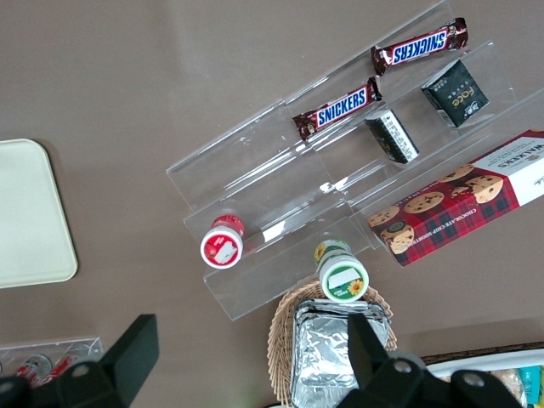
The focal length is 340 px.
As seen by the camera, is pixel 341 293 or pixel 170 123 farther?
pixel 170 123

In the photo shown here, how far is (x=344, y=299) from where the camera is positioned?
0.359 m

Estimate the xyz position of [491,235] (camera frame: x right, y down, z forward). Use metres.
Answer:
(0.375, 0.060, 0.594)

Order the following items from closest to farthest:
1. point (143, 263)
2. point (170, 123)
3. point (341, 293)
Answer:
point (341, 293) < point (170, 123) < point (143, 263)

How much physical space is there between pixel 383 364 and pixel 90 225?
598mm

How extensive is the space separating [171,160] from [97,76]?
0.165 meters

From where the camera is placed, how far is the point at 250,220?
0.582 m

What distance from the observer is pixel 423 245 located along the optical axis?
381 mm

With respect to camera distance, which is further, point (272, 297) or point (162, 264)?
point (162, 264)

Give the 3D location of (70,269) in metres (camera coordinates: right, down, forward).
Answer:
(-0.364, 0.119, 0.598)

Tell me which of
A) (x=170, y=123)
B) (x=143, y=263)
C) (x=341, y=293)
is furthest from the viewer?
(x=143, y=263)

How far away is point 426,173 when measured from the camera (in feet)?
1.834

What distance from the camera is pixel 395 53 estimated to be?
0.482 meters

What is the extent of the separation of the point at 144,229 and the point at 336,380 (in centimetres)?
41.0

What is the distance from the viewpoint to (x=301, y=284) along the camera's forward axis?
0.572 meters

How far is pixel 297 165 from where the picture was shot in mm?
561

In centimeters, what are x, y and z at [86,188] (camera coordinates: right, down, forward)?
(-32.0, -2.2, 56.8)

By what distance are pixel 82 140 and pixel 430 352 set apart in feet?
2.406

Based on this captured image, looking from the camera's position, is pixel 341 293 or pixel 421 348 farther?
pixel 421 348

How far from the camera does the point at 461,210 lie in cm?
37.5

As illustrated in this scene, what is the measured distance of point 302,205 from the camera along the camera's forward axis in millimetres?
574

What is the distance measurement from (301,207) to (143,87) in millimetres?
317

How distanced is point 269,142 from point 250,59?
13.0cm
